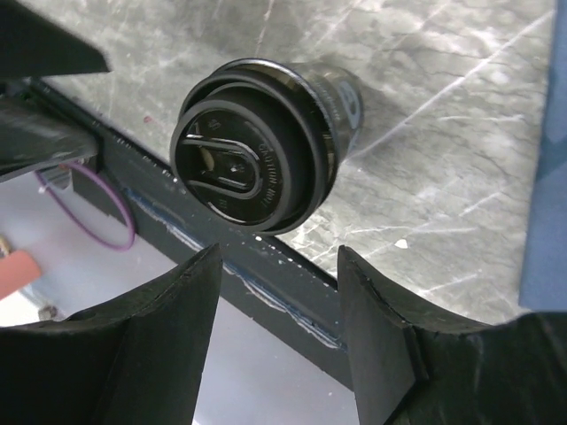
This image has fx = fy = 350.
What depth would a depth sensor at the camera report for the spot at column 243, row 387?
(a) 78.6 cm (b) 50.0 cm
b
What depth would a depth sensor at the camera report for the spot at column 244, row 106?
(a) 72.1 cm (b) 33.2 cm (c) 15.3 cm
c
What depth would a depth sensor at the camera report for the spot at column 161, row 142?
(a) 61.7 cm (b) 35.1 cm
b
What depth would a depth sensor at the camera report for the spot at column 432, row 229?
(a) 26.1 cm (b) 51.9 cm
a
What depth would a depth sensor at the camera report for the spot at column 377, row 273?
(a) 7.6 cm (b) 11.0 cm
b
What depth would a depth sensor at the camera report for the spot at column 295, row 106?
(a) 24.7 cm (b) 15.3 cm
b
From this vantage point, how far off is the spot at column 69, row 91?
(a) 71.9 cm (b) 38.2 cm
b
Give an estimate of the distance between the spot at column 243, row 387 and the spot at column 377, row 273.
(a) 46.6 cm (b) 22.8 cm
a
